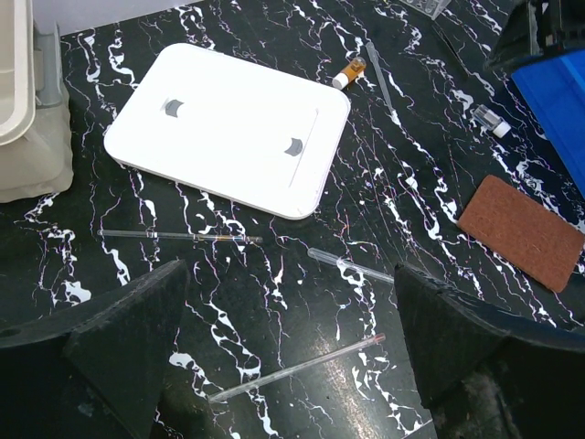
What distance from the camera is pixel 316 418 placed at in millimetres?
372

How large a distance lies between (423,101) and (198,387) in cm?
50.2

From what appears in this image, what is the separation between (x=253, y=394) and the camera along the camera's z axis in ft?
1.23

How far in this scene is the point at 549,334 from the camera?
0.249ft

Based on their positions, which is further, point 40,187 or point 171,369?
point 40,187

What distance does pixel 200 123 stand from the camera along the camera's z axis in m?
0.50

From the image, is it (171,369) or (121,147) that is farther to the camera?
(121,147)

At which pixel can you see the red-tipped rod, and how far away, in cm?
(299, 368), 38.9 cm

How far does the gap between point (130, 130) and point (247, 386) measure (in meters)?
0.36

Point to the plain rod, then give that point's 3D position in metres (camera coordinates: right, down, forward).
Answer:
(178, 236), at (-0.141, 0.017, 0.438)

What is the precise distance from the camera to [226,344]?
394 mm

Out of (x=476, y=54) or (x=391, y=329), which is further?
(x=476, y=54)

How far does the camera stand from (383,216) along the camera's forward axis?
1.537ft

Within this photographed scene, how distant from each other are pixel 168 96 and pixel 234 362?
14.75 inches

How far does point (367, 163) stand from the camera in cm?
49.9

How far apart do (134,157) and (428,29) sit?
530 mm

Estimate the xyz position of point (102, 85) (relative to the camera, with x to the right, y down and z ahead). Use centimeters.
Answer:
(-28.0, -20.2, 51.8)

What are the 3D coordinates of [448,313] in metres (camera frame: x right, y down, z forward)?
(0.042, 0.025, 0.097)

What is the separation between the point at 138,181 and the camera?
462 mm
